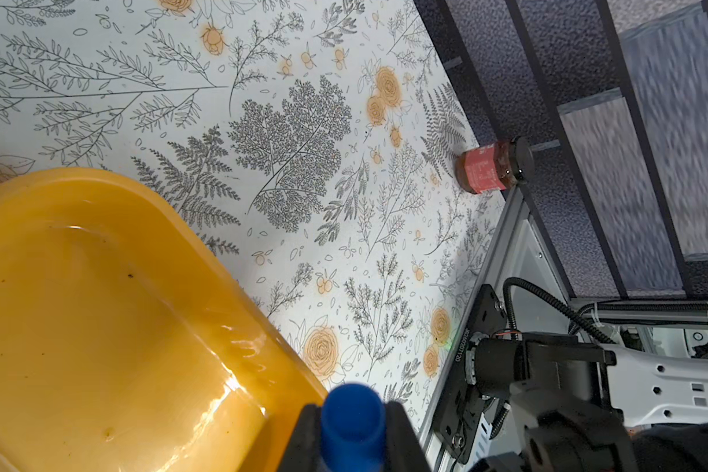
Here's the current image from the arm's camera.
Q1. I'd like to know the width of the red-labelled jar at (493, 167). Write numbers in words.
A1. Fifty-four millimetres

Q2. Say the depth of the outer tube at (354, 415). Write numbers in words.
A2. Eighty-two millimetres

Q3. Report the depth value at the red-labelled jar at (493, 167). Write numbers in words.
A3. Four hundred seventy-nine millimetres

